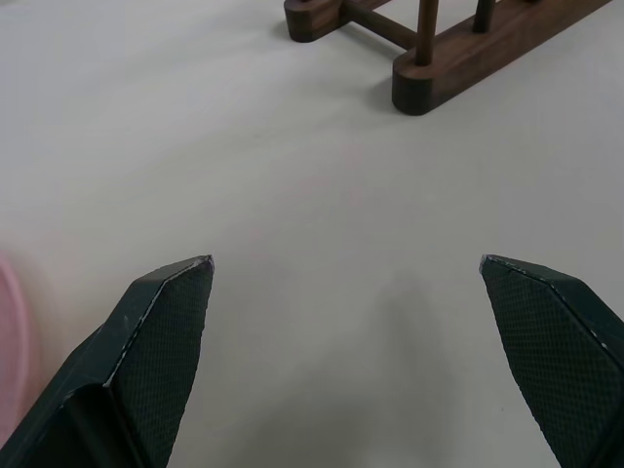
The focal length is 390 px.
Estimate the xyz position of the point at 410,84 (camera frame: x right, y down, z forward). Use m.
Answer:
(0.045, -0.069, 0.175)

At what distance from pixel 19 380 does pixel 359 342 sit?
10.4 centimetres

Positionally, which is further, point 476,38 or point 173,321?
point 476,38

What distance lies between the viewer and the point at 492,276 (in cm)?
9.7

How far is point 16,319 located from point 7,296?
12 mm

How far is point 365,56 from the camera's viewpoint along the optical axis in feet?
0.721

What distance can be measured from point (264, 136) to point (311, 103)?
0.107ft

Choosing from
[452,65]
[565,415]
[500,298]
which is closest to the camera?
[565,415]

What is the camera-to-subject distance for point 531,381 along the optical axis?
79 millimetres

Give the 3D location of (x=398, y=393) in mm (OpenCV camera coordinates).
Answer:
(25, 45, 110)

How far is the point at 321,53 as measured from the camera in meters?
0.227

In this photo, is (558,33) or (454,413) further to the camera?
(558,33)

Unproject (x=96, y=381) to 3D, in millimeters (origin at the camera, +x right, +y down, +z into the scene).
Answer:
(-31, 21, 55)

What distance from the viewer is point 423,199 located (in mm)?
154

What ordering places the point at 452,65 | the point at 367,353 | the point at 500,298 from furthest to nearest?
the point at 452,65 > the point at 367,353 > the point at 500,298

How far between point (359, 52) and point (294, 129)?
72 mm

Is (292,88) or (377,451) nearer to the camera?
(377,451)

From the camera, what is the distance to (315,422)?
10.5 cm

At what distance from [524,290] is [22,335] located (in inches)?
5.87

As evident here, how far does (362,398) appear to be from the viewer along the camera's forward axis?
0.110 m

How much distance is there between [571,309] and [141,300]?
77mm

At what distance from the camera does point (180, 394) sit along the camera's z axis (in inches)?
3.03

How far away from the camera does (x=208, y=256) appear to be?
0.325 feet
